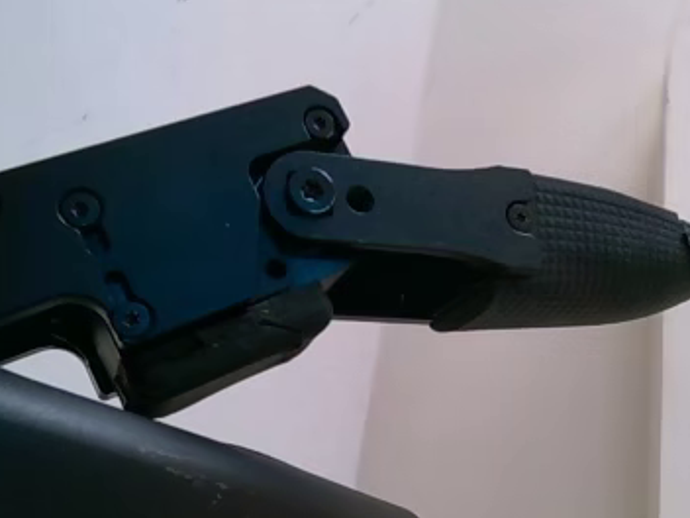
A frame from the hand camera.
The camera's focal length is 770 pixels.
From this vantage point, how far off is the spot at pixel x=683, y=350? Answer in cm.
65.8 cm

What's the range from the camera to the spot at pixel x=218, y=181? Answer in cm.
8.9 cm

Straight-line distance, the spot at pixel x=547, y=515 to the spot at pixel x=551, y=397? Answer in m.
0.111 m

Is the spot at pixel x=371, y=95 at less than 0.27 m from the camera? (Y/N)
N

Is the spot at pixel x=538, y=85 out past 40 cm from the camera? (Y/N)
Y

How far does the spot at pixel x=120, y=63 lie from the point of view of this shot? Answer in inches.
13.4 in

